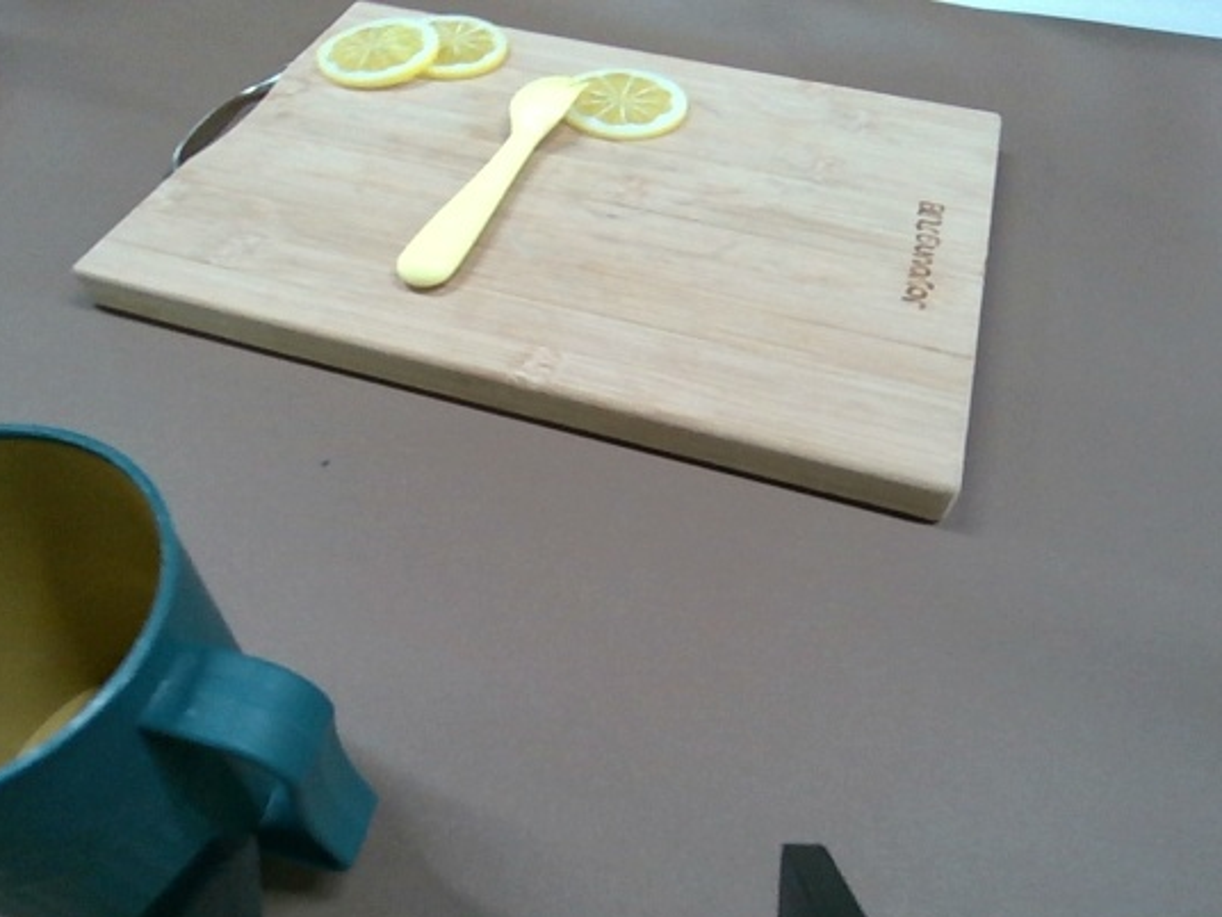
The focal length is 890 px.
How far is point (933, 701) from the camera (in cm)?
25.2
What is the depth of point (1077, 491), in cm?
29.8
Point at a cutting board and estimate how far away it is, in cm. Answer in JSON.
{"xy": [739, 290], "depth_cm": 33.0}
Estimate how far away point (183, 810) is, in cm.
17.5
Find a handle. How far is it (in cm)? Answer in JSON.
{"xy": [238, 705], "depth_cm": 15.6}
